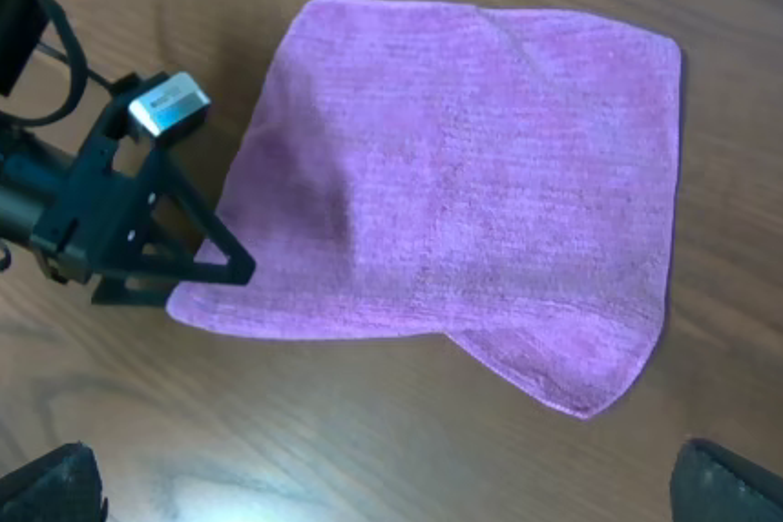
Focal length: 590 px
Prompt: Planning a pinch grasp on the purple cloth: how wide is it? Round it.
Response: around 30cm

